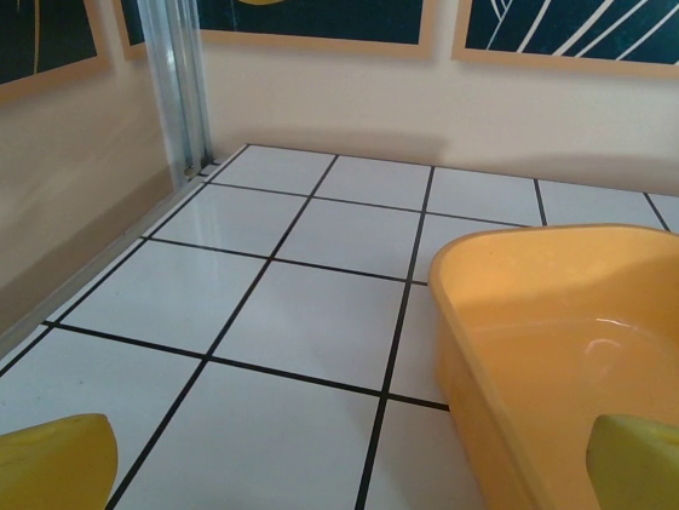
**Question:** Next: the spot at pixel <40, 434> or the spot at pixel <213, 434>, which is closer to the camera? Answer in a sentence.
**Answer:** In this photo, of the spot at pixel <40, 434> and the spot at pixel <213, 434>, the one closer to the camera is the spot at pixel <40, 434>.

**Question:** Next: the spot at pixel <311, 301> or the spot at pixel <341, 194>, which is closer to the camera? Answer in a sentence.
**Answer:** In this photo, of the spot at pixel <311, 301> and the spot at pixel <341, 194>, the one closer to the camera is the spot at pixel <311, 301>.

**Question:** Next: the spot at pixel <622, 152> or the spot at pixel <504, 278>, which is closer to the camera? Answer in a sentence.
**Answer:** In this photo, of the spot at pixel <622, 152> and the spot at pixel <504, 278>, the one closer to the camera is the spot at pixel <504, 278>.

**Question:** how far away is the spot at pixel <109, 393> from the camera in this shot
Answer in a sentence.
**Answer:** The camera's distance to the spot at pixel <109, 393> comes out to 241 mm.

